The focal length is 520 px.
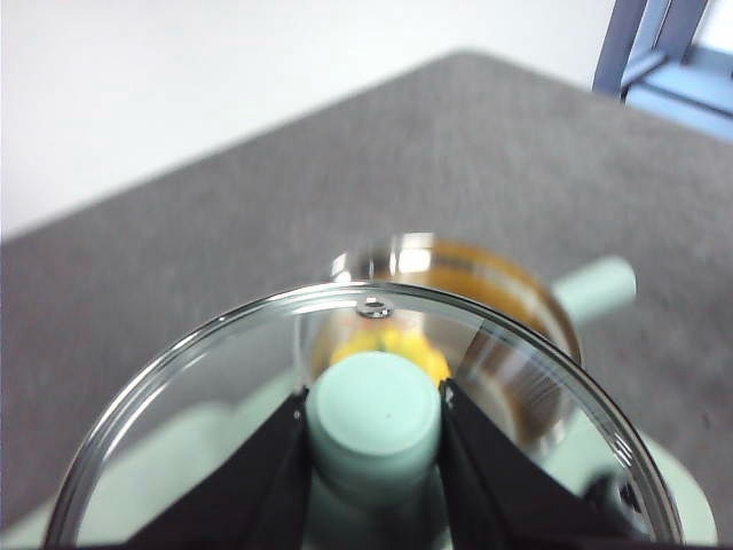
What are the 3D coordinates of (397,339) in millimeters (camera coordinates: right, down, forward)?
(8, 22, 182)

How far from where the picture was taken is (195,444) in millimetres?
161

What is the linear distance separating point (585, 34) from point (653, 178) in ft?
2.474

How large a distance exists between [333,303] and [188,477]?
7.3 cm

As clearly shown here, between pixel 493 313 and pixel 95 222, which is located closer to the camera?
pixel 493 313

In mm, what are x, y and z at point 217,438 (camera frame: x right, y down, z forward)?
(-49, 51, 163)

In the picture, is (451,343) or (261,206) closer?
(451,343)

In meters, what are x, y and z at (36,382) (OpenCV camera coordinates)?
(-0.276, 0.087, 0.425)

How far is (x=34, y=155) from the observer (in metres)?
0.535

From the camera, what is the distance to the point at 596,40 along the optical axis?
1.307 metres

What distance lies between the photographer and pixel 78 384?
424 mm

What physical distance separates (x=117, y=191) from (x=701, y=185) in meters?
0.719

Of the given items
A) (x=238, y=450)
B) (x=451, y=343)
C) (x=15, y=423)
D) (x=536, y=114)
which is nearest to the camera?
(x=238, y=450)

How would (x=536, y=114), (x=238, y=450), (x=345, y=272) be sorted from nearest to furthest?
1. (x=238, y=450)
2. (x=345, y=272)
3. (x=536, y=114)

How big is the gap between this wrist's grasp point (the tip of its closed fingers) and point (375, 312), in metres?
0.067

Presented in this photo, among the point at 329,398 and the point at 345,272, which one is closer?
the point at 329,398

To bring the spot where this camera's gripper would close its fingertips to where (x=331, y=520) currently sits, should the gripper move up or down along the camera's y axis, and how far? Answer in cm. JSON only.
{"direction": "down", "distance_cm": 2.3}

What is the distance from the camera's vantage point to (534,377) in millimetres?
173

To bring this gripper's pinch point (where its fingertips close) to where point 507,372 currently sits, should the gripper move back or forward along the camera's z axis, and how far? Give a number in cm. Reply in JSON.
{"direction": "forward", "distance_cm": 5.3}

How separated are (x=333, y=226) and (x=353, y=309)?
405 mm

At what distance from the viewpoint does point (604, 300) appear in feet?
1.163

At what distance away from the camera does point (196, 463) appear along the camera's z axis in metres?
0.159

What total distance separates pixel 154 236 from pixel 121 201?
0.082m

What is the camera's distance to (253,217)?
591 mm

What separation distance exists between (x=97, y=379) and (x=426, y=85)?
0.661 meters

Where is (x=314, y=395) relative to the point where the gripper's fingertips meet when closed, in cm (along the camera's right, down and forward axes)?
(-1.4, -0.4, -1.1)

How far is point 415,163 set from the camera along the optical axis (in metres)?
0.687
